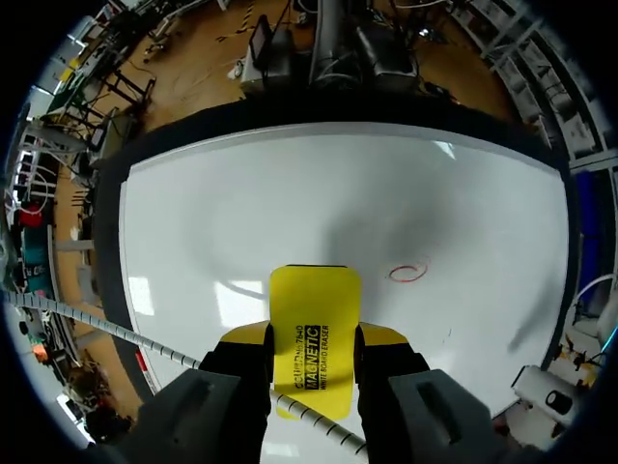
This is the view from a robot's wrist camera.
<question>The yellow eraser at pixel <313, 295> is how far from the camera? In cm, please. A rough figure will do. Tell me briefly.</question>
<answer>Close to 10 centimetres.</answer>
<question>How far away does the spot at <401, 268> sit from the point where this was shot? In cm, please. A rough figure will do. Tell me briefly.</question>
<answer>Its depth is about 19 centimetres.</answer>
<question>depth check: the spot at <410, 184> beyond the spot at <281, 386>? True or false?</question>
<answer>true</answer>
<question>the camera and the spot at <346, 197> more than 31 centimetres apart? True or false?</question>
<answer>false</answer>
